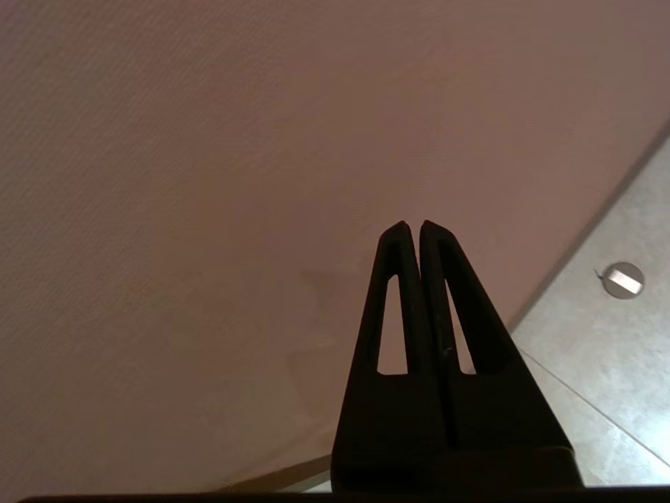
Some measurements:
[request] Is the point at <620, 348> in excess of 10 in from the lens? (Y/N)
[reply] Y
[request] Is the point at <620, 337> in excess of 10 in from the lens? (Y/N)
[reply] Y
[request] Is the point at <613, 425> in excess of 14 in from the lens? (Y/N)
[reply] Y
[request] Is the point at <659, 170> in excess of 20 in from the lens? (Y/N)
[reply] Y
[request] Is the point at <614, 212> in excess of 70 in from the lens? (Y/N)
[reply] N
